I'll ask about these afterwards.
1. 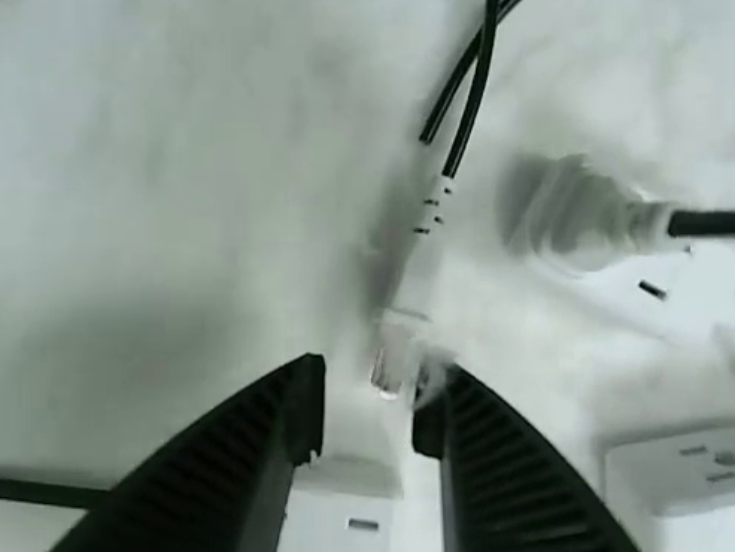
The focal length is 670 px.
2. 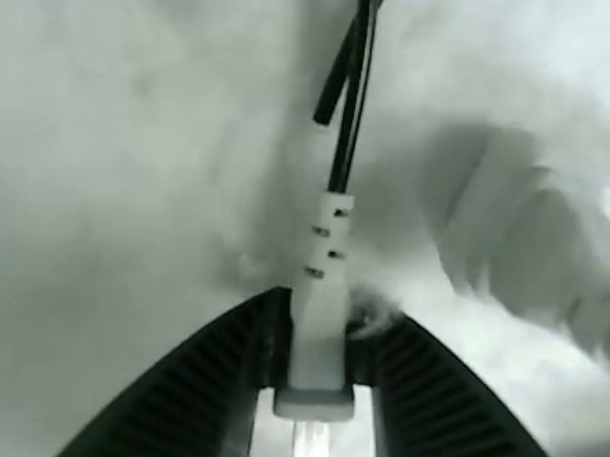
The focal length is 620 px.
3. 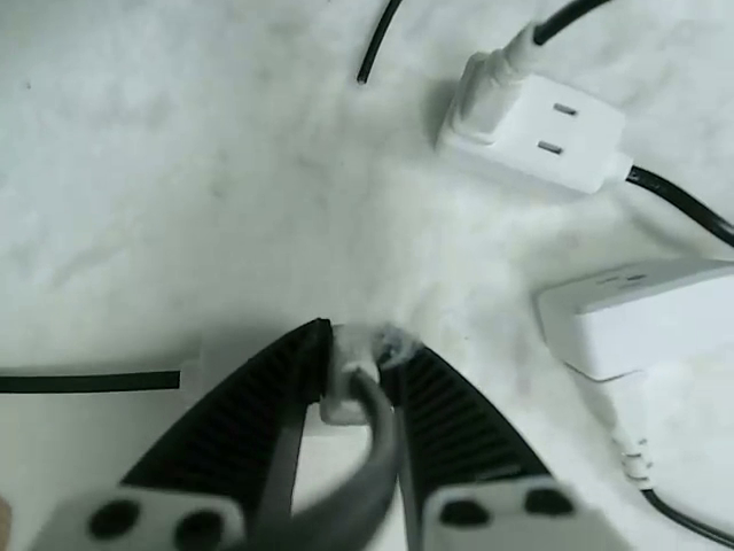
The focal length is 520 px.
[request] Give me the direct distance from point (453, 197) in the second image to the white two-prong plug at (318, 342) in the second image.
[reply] 38 millimeters.
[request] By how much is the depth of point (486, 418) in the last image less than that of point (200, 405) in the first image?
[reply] 68 millimeters.
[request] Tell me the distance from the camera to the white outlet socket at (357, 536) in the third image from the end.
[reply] 154 millimeters.
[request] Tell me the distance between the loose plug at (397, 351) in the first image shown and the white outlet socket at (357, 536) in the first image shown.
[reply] 44 millimeters.
